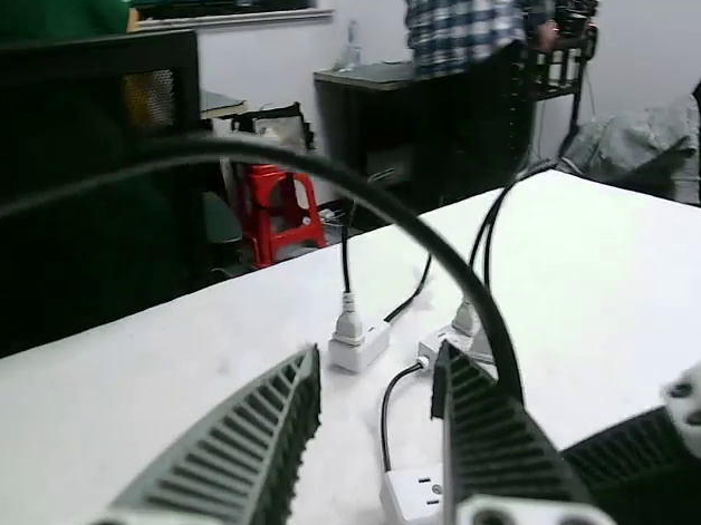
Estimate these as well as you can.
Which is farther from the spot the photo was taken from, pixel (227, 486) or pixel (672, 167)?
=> pixel (672, 167)
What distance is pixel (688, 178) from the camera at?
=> 43in
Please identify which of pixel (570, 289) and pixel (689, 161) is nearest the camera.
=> pixel (570, 289)
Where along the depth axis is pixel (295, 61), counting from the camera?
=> 74in
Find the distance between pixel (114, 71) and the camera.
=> 19in
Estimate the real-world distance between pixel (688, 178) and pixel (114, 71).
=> 45in
